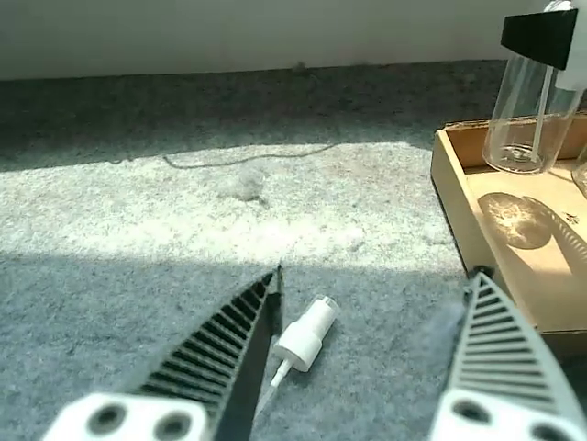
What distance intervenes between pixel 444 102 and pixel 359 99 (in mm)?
75

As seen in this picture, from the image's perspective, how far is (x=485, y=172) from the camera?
0.31 m

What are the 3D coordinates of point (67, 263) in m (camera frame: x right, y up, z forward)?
(-0.160, -0.031, 0.295)

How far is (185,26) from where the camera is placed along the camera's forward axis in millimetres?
400

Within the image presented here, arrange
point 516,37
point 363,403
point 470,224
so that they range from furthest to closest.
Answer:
1. point 470,224
2. point 363,403
3. point 516,37

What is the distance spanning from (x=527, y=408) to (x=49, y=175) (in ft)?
1.25

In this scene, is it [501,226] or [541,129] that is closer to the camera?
[541,129]

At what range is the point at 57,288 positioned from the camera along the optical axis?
0.28m

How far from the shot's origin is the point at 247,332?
107 millimetres

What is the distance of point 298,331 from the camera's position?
0.23 meters

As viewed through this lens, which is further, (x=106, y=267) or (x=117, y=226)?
(x=117, y=226)

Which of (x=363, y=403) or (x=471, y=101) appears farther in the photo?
(x=471, y=101)

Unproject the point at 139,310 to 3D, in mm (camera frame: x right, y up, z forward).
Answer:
(-98, -58, 266)

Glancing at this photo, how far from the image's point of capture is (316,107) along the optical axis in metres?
0.38

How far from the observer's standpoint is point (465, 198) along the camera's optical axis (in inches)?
9.87

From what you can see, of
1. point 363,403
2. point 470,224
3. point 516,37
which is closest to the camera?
point 516,37

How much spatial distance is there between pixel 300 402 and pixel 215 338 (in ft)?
0.47

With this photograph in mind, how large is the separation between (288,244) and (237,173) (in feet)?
0.28

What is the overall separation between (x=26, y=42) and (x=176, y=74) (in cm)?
15.3

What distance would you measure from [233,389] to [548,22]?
19.4 cm

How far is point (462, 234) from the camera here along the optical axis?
0.26m

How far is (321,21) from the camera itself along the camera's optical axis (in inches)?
15.34

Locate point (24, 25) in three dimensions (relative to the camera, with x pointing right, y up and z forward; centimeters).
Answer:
(-26.5, 19.2, 40.7)
